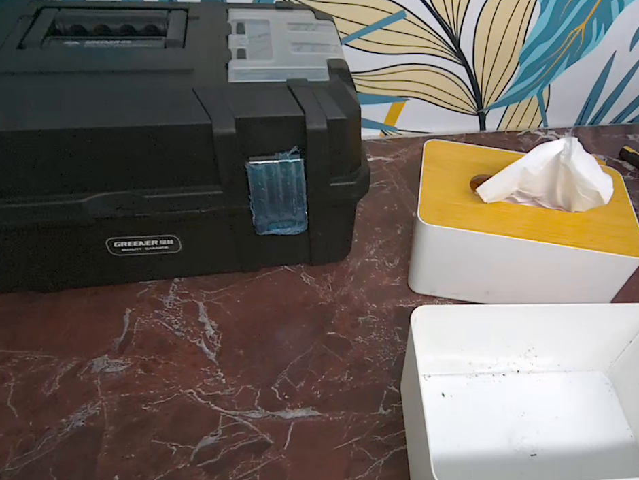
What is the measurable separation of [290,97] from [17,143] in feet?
0.64

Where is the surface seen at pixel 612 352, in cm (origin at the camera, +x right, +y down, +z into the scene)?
(26.7, 9.5, 37.6)

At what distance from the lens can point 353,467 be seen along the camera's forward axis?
0.35 metres

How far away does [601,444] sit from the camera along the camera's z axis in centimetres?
35.1

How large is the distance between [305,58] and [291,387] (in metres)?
0.26

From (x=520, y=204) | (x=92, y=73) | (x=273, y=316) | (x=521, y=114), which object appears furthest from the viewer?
(x=521, y=114)

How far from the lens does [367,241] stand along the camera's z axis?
51.8 centimetres

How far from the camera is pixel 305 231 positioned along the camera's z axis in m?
0.45

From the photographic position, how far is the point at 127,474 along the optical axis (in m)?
0.36

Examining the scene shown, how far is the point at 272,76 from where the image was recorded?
38.7 cm

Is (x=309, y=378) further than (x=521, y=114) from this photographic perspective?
No

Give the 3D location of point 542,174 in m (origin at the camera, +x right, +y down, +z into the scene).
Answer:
(0.200, -0.054, 0.389)

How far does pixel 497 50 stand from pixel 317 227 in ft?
1.28

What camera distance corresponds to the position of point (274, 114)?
37.1cm

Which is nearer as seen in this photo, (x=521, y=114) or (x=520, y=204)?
(x=520, y=204)

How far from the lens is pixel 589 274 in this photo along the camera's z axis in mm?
397

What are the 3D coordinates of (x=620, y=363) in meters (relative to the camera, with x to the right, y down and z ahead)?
(0.277, 0.106, 0.378)

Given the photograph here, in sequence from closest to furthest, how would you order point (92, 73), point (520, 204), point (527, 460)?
point (527, 460)
point (92, 73)
point (520, 204)

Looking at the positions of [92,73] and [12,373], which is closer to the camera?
[92,73]

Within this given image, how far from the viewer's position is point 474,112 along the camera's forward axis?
68.6cm

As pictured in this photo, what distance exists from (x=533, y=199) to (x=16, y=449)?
0.47 m

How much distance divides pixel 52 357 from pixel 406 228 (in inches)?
14.33

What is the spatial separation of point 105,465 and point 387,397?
8.84 inches
